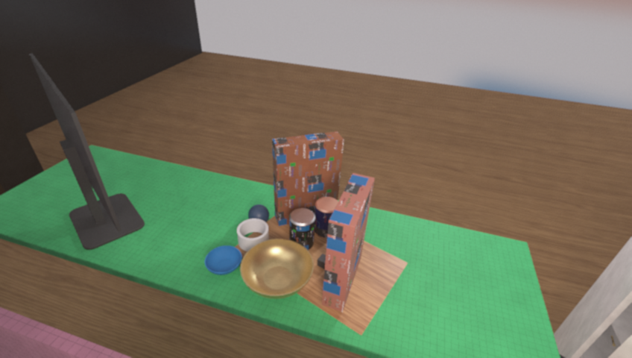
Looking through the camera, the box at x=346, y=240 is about 70.0 centimetres away.
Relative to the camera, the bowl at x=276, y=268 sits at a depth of 93.4 centimetres.
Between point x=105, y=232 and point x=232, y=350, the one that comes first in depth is point x=105, y=232.
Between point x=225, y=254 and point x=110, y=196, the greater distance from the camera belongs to point x=110, y=196.
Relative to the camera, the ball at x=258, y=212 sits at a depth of 103.6 centimetres.
